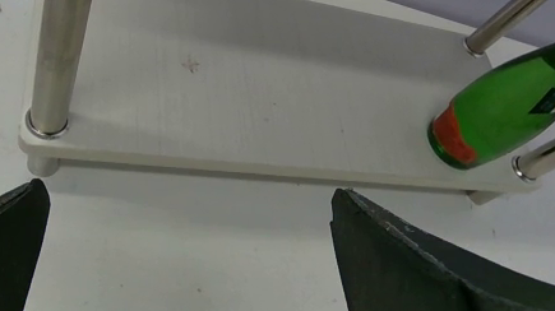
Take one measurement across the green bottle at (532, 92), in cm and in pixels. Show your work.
Physical size ≈ 5.9 cm
Endpoints: (512, 60), (551, 122)
Size in the image = √((551 - 512)² + (122 - 60)²) = 73 px
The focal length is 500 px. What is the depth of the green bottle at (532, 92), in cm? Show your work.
Depth = focal length · physical size / size in the image = 500 · 5.9 / 73 = 40.4 cm
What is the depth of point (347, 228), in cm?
13.3
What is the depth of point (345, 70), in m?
0.48
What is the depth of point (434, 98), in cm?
50.7
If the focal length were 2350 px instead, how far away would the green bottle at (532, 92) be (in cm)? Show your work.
Depth = focal length · physical size / size in the image = 2350 · 5.9 / 73 = 189.9 cm
